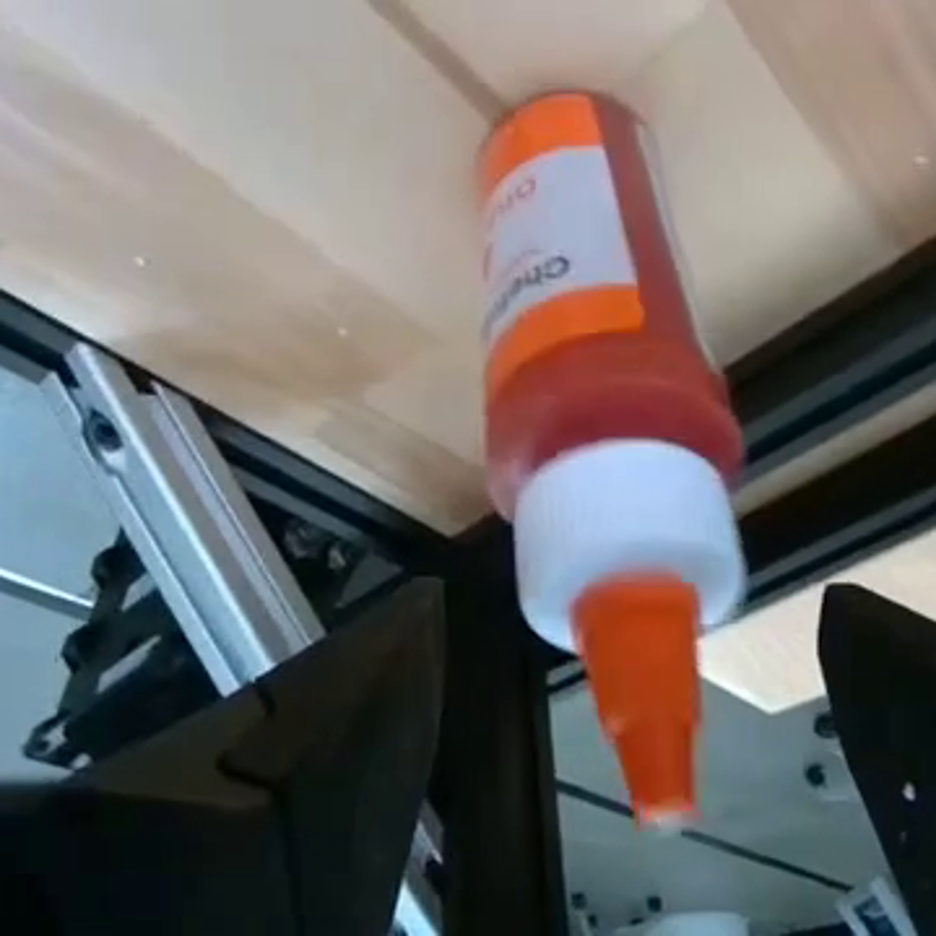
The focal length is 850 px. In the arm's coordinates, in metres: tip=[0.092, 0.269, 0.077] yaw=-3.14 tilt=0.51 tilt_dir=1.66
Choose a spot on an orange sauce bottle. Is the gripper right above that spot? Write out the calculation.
Orange sauce bottle: at (570, 287)
Going straight down, the gripper lands at: (586, 194)
Gap right in the picture ~ -0.007 m
Gap up in the picture ~ 0.022 m (measured parallel to the ground, though from here the point appears below the landing spot)
Picture right, in the arm's axes = (cos(yaw), sin(yaw)) = (cos(-3.14), sin(-3.14)) = (-1.000, -0.002)
Picture up, in the arm's axes = (-sin(yaw), cos(yaw)) = (0.002, -1.000)
Move = gap right * picture right + gap up * picture up = -0.007 * (-1.000, -0.002) + 0.022 * (0.002, -1.000) = (0.007, -0.022) m
Goal = tip + move = (0.092, 0.269) + (0.007, -0.022) = (0.099, 0.247) m
Distance to move = sqrt(0.007**2 + (-0.022)**2) = 0.023 m
Lined up (within 0.02 m)? 0.023 >= 0.02, so no
